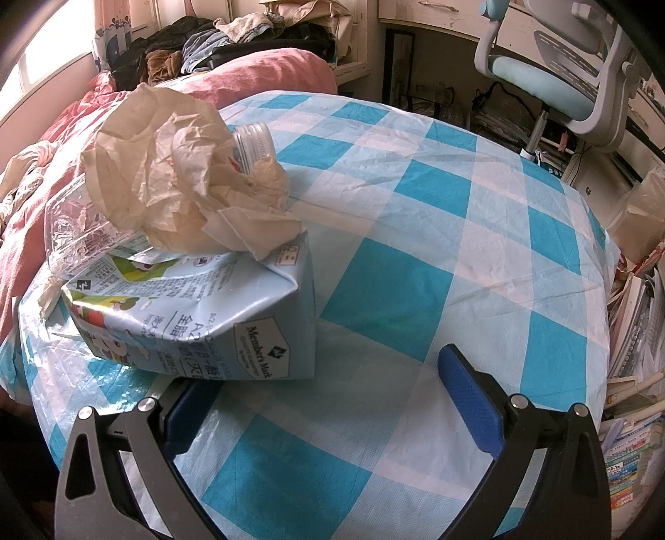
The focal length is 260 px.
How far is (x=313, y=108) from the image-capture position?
0.875 feet

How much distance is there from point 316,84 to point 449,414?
575 mm

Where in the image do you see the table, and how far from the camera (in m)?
(416,233), 0.151 m

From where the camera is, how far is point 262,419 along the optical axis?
95 mm

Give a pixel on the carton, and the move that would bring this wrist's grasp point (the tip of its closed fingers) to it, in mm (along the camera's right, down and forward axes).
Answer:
(200, 316), offset (-43, -25, -56)

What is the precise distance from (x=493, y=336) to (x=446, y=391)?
0.040 metres

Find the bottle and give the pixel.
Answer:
(249, 143)

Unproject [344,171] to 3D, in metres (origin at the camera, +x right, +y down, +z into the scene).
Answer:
(0.009, -0.084, 0.187)

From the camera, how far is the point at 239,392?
0.102 m

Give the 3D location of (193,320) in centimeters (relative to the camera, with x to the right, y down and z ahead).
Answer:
(-4.4, 1.3, 7.2)

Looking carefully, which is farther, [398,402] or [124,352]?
[398,402]

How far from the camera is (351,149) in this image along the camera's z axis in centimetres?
20.8

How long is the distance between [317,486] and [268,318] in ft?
0.242

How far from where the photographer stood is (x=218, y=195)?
76mm

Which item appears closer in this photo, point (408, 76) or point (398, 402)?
point (398, 402)

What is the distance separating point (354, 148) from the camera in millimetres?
208

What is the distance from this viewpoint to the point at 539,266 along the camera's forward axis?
133mm

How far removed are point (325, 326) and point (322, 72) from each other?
1.844 ft

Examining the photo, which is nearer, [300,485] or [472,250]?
[300,485]

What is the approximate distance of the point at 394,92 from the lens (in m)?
0.905
